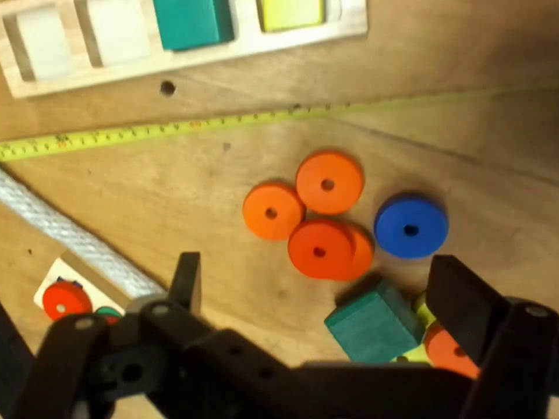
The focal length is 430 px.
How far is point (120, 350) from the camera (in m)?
0.109
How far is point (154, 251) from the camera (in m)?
0.301
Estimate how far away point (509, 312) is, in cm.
11.5
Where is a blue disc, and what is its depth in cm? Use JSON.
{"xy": [410, 227], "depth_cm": 23.4}
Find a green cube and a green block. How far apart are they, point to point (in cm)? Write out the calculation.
Green cube: pixel (374, 325), depth ≈ 24.1 cm
Green block: pixel (194, 23), depth ≈ 20.9 cm
Difference in the image plane ≈ 18.5 cm
Depth difference = 24.1 - 20.9 = 3.2 cm
Distance = √(difference in the image plane² + depth difference²) = √(18.5² + 3.2²) = 18.8 cm
